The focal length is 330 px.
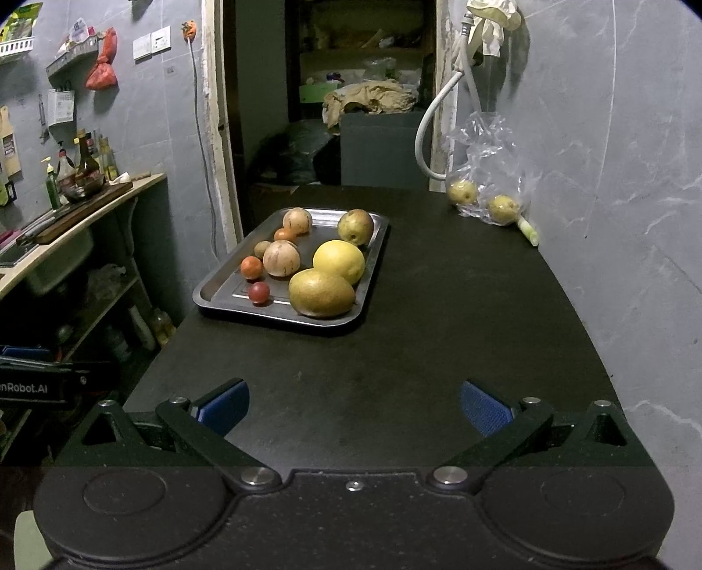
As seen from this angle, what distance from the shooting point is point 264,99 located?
175.1 cm

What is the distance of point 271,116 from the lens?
1.85m

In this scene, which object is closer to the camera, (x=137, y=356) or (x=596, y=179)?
(x=596, y=179)

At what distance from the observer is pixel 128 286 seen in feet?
3.60

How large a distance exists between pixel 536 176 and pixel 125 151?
1.36m

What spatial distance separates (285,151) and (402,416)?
1.95 m

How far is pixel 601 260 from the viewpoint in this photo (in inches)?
12.20

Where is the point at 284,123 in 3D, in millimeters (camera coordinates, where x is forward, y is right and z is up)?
(1951, -482, 1218)

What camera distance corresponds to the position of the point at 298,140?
1850mm

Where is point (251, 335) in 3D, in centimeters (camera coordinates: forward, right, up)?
(33.6, -11.0, -3.4)

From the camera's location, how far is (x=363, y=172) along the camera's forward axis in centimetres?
133.5

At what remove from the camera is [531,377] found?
0.28m

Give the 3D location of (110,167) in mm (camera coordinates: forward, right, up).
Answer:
(963, -988, 550)

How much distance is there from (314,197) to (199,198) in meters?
0.64

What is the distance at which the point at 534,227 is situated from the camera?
0.52m

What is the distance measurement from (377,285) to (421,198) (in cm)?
34.7

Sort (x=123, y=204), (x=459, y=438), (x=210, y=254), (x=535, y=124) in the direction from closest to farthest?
(x=459, y=438) < (x=535, y=124) < (x=123, y=204) < (x=210, y=254)

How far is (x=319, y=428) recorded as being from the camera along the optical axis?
24.7 centimetres

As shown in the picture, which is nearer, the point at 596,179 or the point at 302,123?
the point at 596,179

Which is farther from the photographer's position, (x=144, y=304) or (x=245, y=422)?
(x=144, y=304)

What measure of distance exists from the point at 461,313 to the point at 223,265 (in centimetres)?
31.4

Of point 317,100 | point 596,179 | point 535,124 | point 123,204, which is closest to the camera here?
point 596,179

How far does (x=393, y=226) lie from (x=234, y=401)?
1.589 feet
